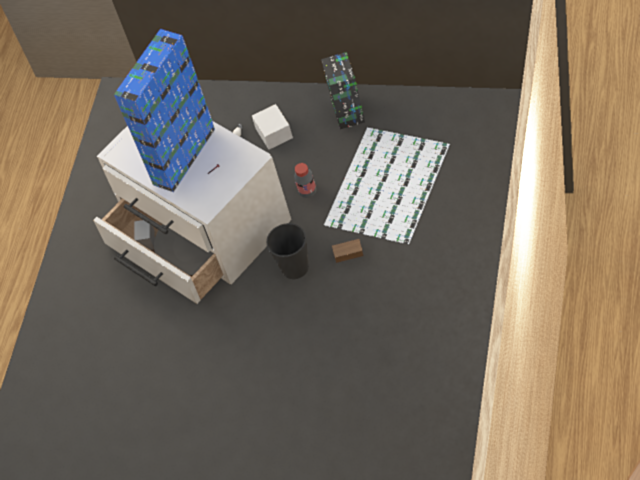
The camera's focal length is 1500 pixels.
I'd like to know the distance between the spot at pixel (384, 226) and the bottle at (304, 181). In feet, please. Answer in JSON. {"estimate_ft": 0.7}
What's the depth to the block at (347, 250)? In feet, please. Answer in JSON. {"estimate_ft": 11.2}
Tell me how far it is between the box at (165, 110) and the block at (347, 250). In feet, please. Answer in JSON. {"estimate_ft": 1.8}
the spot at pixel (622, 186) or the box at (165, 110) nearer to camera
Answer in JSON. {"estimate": "box at (165, 110)"}
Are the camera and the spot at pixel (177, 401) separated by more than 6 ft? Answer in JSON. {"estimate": true}
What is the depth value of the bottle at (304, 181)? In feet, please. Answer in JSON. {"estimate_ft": 11.5}
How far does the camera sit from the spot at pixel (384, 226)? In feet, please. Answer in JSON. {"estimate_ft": 11.4}
